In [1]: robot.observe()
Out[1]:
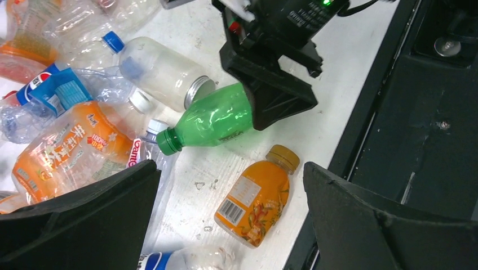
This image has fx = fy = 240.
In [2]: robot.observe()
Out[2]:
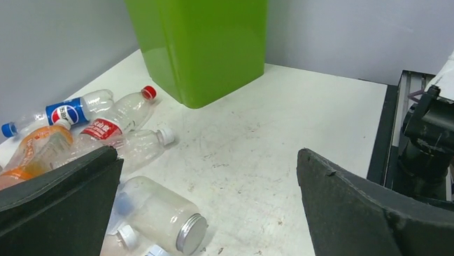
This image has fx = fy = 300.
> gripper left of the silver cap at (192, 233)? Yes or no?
No
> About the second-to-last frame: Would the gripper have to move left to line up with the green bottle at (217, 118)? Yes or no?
Yes
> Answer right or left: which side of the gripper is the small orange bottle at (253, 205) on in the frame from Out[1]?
Right
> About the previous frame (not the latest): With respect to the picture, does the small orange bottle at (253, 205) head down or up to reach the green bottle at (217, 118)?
Up
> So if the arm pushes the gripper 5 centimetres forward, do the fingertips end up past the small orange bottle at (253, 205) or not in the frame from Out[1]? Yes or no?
Yes
